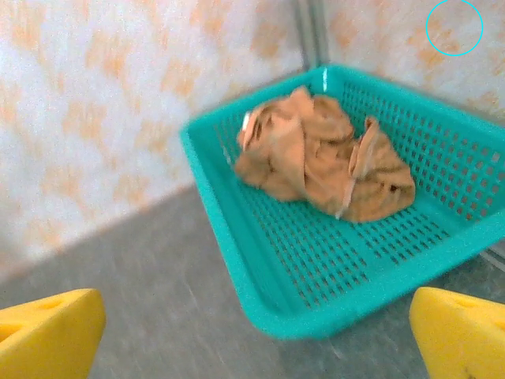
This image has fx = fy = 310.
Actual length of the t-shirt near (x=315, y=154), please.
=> 23.4cm
